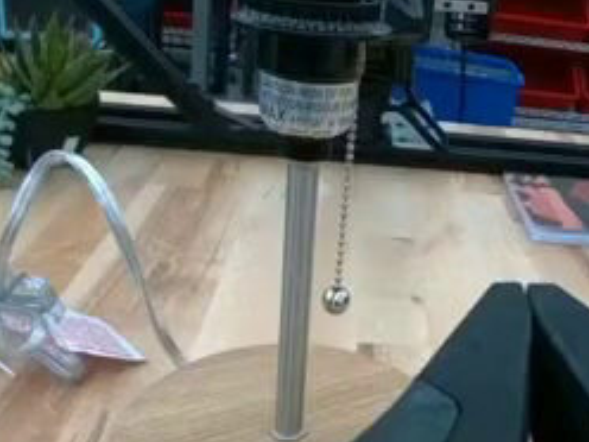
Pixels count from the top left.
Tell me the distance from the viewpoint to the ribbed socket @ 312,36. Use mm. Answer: 242 millimetres
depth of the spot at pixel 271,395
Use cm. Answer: 33.0 centimetres
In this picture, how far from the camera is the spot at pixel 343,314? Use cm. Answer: 47.6 centimetres
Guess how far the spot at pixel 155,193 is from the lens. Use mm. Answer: 644 millimetres
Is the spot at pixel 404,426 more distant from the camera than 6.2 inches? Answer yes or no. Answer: no
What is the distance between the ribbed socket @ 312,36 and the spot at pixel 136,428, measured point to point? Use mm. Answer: 166 millimetres
